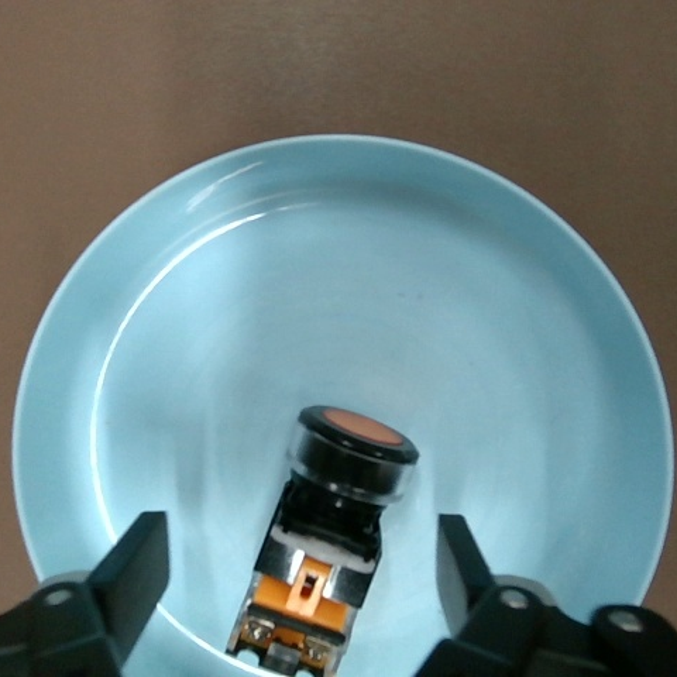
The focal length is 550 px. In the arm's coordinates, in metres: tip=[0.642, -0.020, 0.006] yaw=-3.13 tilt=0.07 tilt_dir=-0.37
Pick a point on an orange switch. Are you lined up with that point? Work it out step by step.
Orange switch: at (329, 542)
Going straight down, the gripper lands at: (301, 551)
Offset right in the image: about 0.011 m
Offset up in the image: about 0.014 m
Image right, in the arm's axes = (cos(yaw), sin(yaw)) = (cos(-3.13), sin(-3.13)) = (-1.000, -0.012)
Image up, in the arm's axes = (-sin(yaw), cos(yaw)) = (0.012, -1.000)
Move = offset right * image right + offset up * image up = 0.011 * (-1.000, -0.012) + 0.014 * (0.012, -1.000) = (-0.011, -0.014) m
Goal = tip + move = (0.642, -0.020) + (-0.011, -0.014) = (0.631, -0.034) m
Distance to move = sqrt((-0.011)^2 + (-0.014)^2) = 0.018 m
Lined up (within 0.02 m)? 0.018 < 0.02, so yes
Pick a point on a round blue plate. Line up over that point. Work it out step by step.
Round blue plate: at (346, 282)
Going straight down, the gripper lands at: (301, 551)
Offset right in the image: about 0.015 m
Offset up in the image: about 0.080 m
Image right, in the arm's axes = (cos(yaw), sin(yaw)) = (cos(-3.13), sin(-3.13)) = (-1.000, -0.012)
Image up, in the arm's axes = (-sin(yaw), cos(yaw)) = (0.012, -1.000)
Move = offset right * image right + offset up * image up = 0.015 * (-1.000, -0.012) + 0.080 * (0.012, -1.000) = (-0.014, -0.080) m
Goal = tip + move = (0.642, -0.020) + (-0.014, -0.080) = (0.628, -0.100) m
Distance to move = sqrt((-0.014)^2 + (-0.080)^2) = 0.081 m
Lined up before the move (within 0.02 m)? 0.081 >= 0.02, so no
